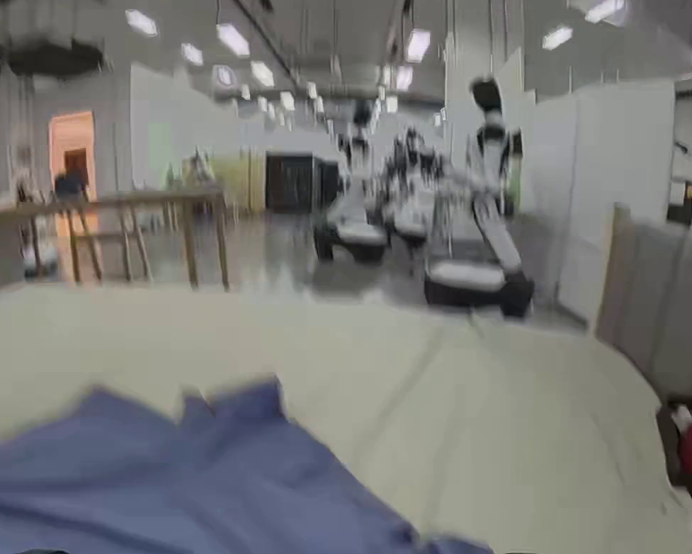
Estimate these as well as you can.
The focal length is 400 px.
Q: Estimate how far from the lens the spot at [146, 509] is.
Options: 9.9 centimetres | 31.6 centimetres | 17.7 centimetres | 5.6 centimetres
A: 31.6 centimetres
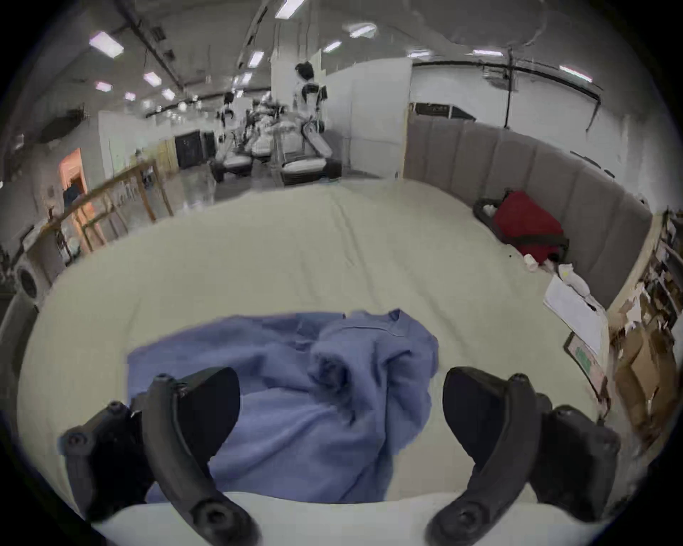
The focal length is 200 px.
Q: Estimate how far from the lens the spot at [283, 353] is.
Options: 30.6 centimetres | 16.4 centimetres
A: 16.4 centimetres
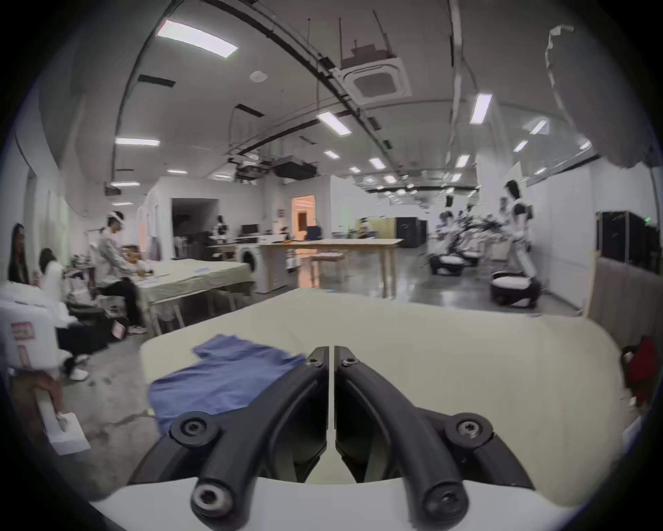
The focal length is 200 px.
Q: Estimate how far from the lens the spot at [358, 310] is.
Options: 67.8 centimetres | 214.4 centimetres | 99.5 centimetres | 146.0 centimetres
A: 99.5 centimetres
